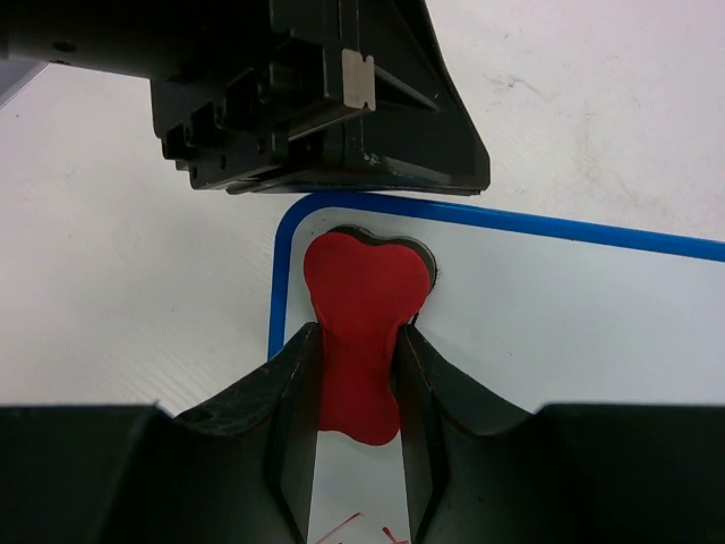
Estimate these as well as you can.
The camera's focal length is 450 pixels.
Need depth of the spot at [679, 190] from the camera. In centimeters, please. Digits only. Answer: 30.5
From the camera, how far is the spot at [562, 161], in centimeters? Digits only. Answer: 31.0
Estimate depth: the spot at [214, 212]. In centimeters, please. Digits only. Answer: 29.6
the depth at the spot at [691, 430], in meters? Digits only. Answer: 0.032
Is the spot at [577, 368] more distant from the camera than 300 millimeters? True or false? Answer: False
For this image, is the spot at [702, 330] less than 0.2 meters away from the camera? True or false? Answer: True
